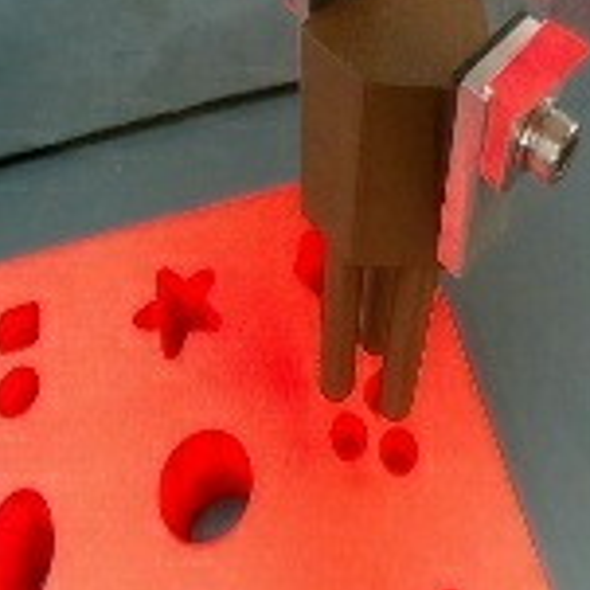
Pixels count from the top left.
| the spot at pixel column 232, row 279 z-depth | 28.0 centimetres. |
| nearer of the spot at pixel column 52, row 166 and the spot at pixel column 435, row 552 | The spot at pixel column 435, row 552. |
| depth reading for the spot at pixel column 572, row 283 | 32.8 centimetres. |
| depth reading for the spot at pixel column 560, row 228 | 34.6 centimetres. |
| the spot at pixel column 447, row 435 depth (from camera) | 23.8 centimetres. |
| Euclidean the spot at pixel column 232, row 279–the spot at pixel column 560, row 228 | 19.7 centimetres. |
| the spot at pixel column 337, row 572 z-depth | 21.7 centimetres. |
